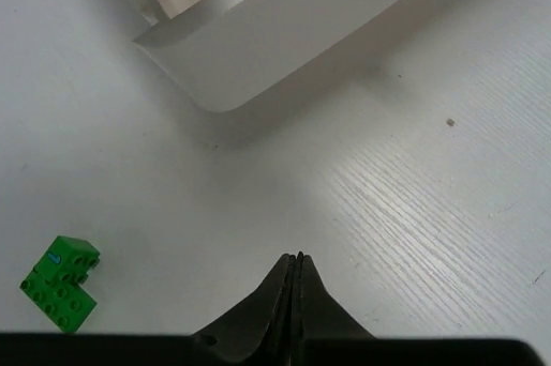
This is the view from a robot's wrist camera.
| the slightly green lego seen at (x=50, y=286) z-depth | 326 mm. |
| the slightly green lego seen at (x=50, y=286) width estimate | 53 mm. |
